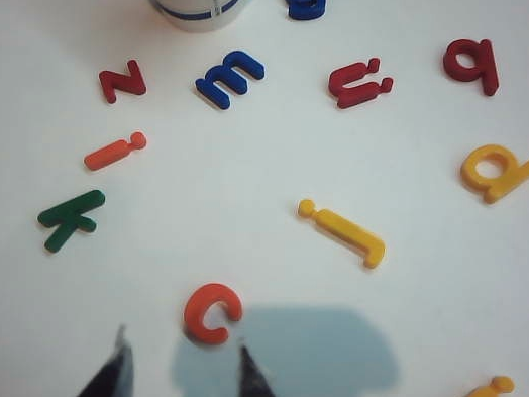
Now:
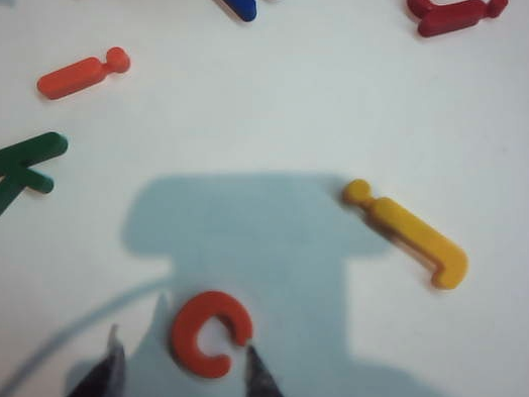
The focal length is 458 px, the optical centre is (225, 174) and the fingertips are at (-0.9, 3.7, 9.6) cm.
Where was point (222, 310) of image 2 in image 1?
[219, 296]
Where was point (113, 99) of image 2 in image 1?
[136, 166]
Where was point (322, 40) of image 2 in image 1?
[275, 117]
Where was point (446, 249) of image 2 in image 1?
[369, 239]
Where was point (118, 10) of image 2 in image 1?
[137, 110]
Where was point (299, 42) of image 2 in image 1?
[260, 120]
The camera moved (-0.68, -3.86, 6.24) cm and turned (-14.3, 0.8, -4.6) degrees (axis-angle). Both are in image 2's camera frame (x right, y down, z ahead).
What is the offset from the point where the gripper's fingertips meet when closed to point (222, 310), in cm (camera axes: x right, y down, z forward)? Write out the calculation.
Same point in image 1: (219, 296)
Lens distortion: small
Without the rotation = (219, 296) rotated by (14.3, -0.8, 4.6) degrees = (208, 178)
Parallax in y = 178 - 310 = -132 px
Pixels from centre = 178 - 174 = 4 px
Depth = (focal length * move down - pixels from centre * move ahead) / parallax = (458 * (-3.86) - 4 * 6.24) / (-132) = (-1767.88 - 24.96) / (-132) = -1792.84 / (-132) = 13.6 cm
Right of the camera = (x - centre x) * depth / focal length = (222 - 225) * 13.6 / 458 = -0.1 cm
Down from the camera = (y - centre y) * depth / focal length = (310 - 174) * 13.6 / 458 = 4.0 cm
From the fingertips = (right, down, depth) - fingertips = (-0.1, 4.0, 13.6) - (-0.9, 3.7, 9.6) = (0.8, 0.3, 4.0) cm
Between the fingers? no
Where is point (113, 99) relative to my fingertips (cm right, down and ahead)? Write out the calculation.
Same point in image 1: (136, 166)
Lens distortion: small
Without the rotation = (136, 166) rotated by (14.3, -0.8, 4.6) degrees = (131, 41)
Parallax in y = 41 - 99 = -58 px
Pixels from centre = 41 - 174 = -133 px
Depth = (focal length * move down - pixels from centre * move ahead) / parallax = (458 * (-3.86) - (-133) * 6.24) / (-58) = (-1767.88 - (-829.92)) / (-58) = -937.96 / (-58) = 16.2 cm
Right of the camera = (x - centre x) * depth / focal length = (113 - 225) * 16.2 / 458 = -4.0 cm
Down from the camera = (y - centre y) * depth / focal length = (99 - 174) * 16.2 / 458 = -2.7 cm
From the fingertips = (right, down, depth) - fingertips = (-4.0, -2.7, 16.2) - (-0.9, 3.7, 9.6) = (-3.1, -6.4, 6.6) cm
Between the fingers? no
